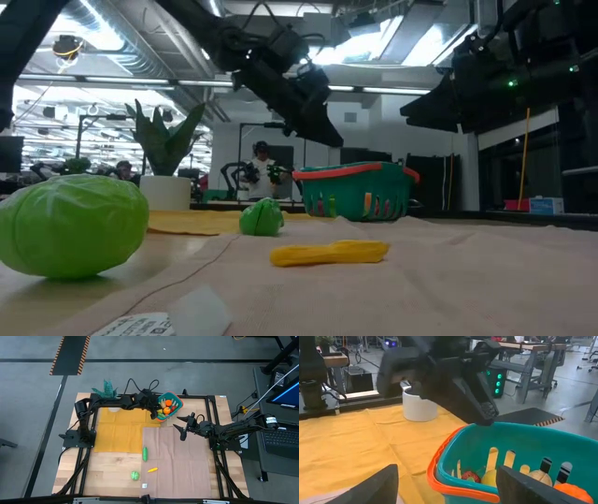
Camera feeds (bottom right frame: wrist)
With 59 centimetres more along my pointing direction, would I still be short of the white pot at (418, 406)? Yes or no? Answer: no
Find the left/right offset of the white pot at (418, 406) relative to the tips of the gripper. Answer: left by 42 millimetres
